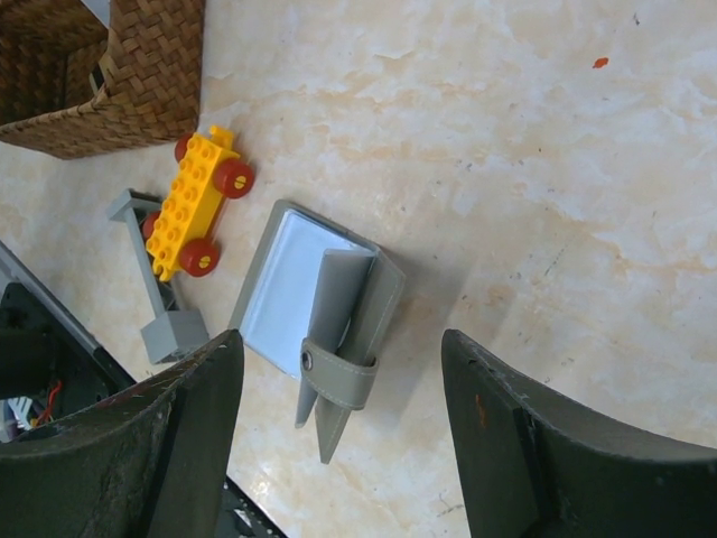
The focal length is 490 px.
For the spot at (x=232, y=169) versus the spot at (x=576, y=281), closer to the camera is the spot at (x=576, y=281).
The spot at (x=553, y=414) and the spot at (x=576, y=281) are 0.178 m apart.
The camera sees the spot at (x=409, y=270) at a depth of 0.288 m.
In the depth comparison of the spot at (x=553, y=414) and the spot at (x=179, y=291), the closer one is the spot at (x=553, y=414).
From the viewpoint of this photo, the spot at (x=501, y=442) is 0.091 m away.
